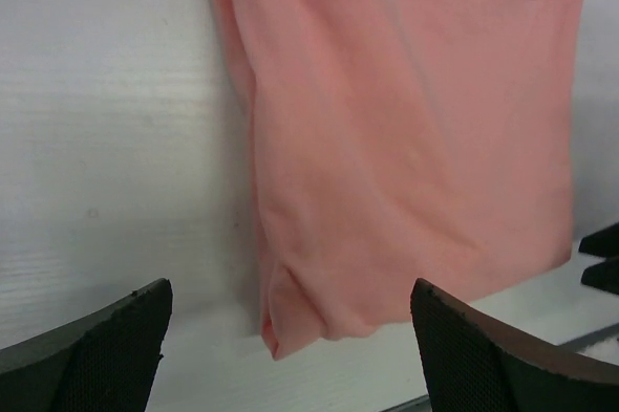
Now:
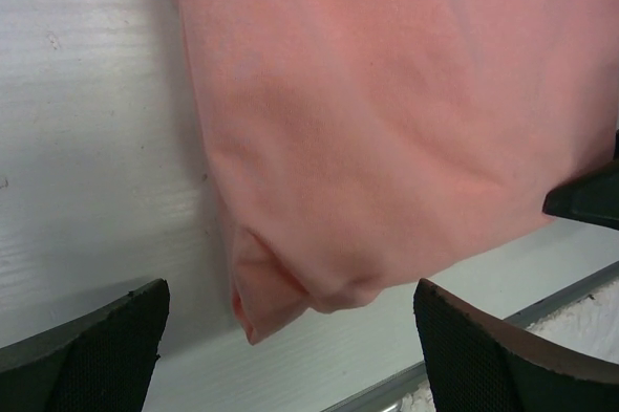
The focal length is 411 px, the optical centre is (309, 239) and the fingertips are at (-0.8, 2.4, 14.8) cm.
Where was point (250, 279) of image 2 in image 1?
[281, 305]
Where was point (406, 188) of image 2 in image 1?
[400, 245]
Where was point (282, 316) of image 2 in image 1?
[301, 339]
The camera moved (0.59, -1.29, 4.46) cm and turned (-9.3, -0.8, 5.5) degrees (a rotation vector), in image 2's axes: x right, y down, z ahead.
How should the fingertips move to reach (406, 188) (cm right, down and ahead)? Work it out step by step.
Same point in image 1: (400, 245)
Lens distortion: too large to triangulate
Estimated depth ~ 15.9 cm
Right of the camera = (x - centre x) * depth / focal length = (406 - 309) * 15.9 / 411 = 3.8 cm
Down from the camera = (y - centre y) * depth / focal length = (188 - 239) * 15.9 / 411 = -2.0 cm
From the fingertips = (right, down, depth) - fingertips = (3.8, -2.0, 15.9) - (-0.8, 2.4, 14.8) = (4.6, -4.4, 1.1) cm
If I closed now, would that point be between the fingertips? no
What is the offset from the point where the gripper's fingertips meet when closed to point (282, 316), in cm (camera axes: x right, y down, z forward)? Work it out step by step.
Same point in image 1: (301, 339)
Lens distortion: small
Corrected for the turn = (301, 339) rotated by (9.3, 0.8, -5.5) degrees = (313, 271)
Disparity in y = 271 - 316 = -45 px
Pixels from centre = 271 - 239 = 32 px
Depth = (focal length * move down - pixels from centre * move ahead) / disparity = (411 * (-1.29) - 32 * 4.46) / (-45) = (-530.19 - 142.72) / (-45) = -672.91 / (-45) = 15.0 cm
Right of the camera = (x - centre x) * depth / focal length = (282 - 309) * 15.0 / 411 = -1.0 cm
Down from the camera = (y - centre y) * depth / focal length = (316 - 239) * 15.0 / 411 = 2.8 cm
From the fingertips = (right, down, depth) - fingertips = (-1.0, 2.8, 15.0) - (-0.8, 2.4, 14.8) = (-0.2, 0.4, 0.2) cm
If I closed now, would that point be between the fingertips? yes
